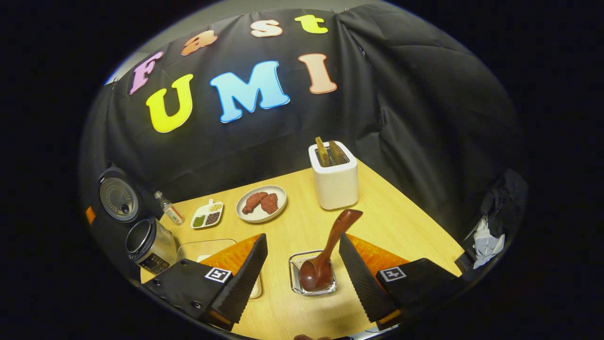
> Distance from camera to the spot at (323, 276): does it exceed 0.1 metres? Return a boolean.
true
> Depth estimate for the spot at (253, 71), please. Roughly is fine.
about 0.57 metres
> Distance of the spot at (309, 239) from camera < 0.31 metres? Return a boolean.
false
